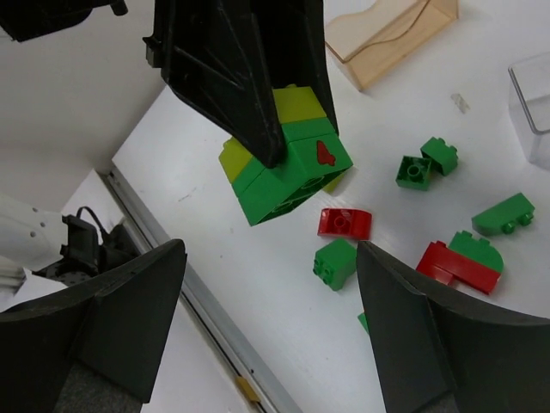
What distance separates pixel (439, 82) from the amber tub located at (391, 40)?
~80 mm
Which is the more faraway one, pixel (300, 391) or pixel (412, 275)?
Pixel (300, 391)
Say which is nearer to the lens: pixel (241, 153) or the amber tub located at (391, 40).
Pixel (241, 153)
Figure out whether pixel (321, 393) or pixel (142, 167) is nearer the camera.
Pixel (321, 393)
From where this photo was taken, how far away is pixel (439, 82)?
~414 mm
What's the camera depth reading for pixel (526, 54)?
~373 mm
